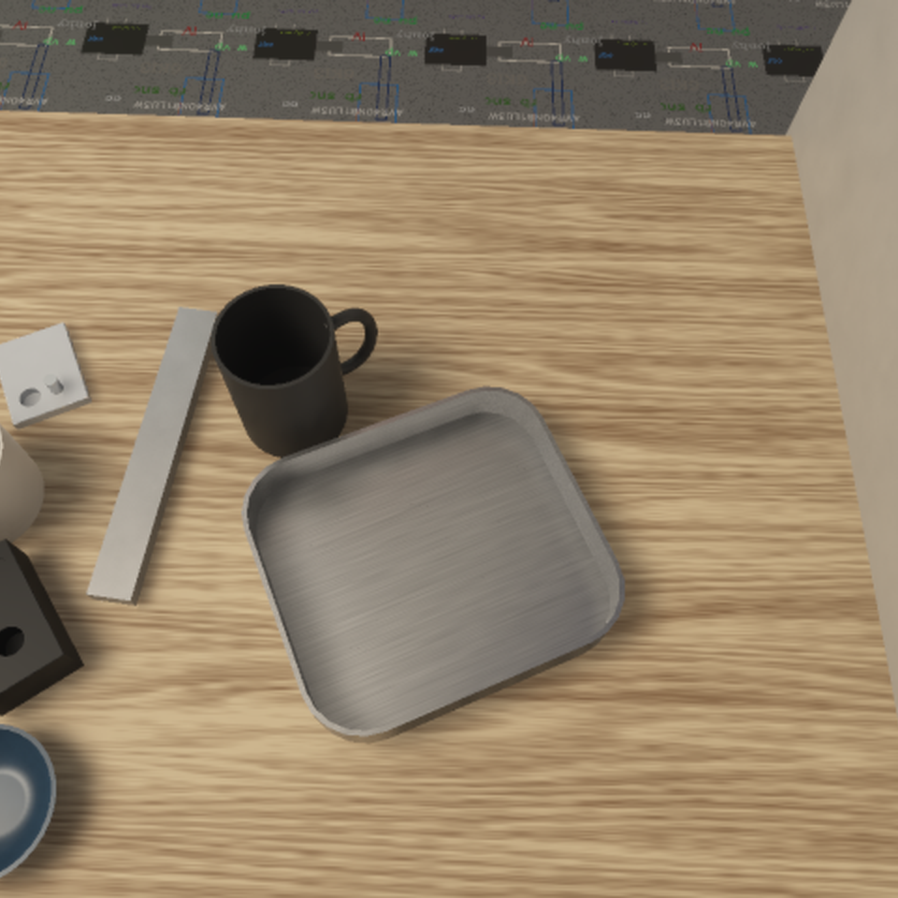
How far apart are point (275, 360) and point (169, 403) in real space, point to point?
Approximately 4 inches.
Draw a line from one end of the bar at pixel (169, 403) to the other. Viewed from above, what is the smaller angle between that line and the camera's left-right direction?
Approximately 82°.
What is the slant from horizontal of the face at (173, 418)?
Approximately 1°.
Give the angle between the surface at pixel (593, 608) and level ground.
Approximately 0°.
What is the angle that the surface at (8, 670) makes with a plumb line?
Approximately 90°.
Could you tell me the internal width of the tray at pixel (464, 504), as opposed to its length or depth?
Approximately 8 inches.
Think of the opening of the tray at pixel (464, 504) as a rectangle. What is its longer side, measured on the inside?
Approximately 9 inches.
